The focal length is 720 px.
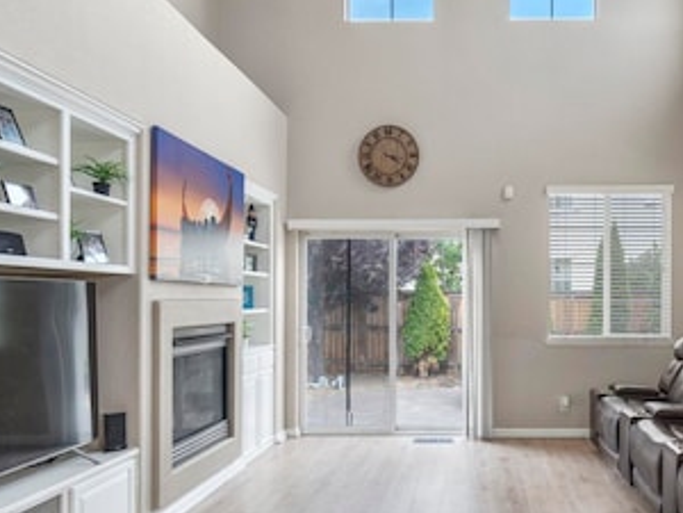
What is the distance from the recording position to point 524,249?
6.71 metres

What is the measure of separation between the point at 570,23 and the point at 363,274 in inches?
123

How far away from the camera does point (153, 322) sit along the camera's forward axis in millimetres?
4380

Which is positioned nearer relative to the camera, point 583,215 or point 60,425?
point 60,425

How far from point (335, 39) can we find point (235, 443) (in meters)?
3.89

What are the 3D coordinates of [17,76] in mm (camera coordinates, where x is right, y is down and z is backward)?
(-1312, -738, -3341)

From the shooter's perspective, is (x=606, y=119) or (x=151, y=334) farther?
(x=606, y=119)

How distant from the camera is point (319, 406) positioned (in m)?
7.02

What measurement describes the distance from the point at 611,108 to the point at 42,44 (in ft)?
16.4

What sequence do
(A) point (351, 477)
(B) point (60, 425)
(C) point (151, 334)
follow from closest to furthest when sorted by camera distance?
(B) point (60, 425) < (C) point (151, 334) < (A) point (351, 477)

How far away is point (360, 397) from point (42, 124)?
4.08 meters

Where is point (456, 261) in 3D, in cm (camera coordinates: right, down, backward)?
(113, 5, -690)

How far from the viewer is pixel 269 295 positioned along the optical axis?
6724mm

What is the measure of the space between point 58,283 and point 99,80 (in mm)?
1034

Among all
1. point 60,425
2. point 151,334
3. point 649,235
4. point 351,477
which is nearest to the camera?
point 60,425

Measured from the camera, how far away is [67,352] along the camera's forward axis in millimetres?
3756

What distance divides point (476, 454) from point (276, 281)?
95.4 inches

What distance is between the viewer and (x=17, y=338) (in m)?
3.38

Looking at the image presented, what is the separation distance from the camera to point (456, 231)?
22.4 feet

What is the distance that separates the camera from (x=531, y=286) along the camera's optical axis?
263 inches

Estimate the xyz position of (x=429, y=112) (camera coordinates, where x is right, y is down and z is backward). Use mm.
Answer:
(869, -1372, -6940)

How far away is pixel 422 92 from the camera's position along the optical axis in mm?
6964
